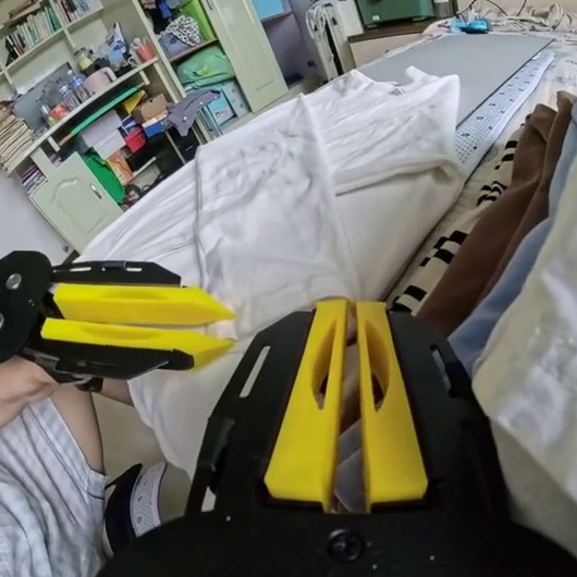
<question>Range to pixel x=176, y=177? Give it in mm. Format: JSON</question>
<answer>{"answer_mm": 625}</answer>
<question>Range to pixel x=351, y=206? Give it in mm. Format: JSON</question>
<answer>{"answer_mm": 305}</answer>
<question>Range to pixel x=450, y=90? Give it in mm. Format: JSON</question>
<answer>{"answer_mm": 423}</answer>
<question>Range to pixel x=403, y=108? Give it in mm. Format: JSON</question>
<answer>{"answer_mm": 433}</answer>
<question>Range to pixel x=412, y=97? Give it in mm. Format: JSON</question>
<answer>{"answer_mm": 458}</answer>
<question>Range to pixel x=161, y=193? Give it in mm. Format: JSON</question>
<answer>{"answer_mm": 599}</answer>
